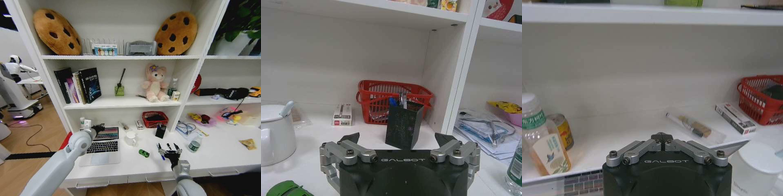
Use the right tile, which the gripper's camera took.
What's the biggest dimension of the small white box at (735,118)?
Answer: 14.6 centimetres.
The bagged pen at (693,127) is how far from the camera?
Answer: 50.7 centimetres.
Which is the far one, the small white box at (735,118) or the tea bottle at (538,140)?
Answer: The small white box.
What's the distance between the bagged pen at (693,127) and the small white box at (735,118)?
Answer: 15.7 centimetres.
